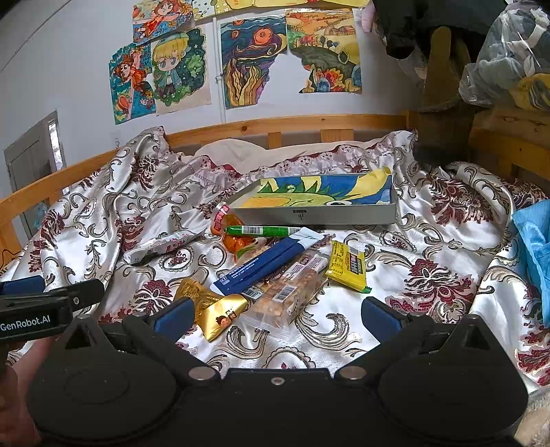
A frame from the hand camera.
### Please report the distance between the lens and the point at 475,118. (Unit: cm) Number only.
43.3

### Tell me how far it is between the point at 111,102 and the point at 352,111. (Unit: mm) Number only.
1069

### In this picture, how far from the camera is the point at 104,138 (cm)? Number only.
97.1

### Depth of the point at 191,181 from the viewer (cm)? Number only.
73.5

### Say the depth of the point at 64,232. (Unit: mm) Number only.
385

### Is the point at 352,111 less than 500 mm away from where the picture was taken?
No.

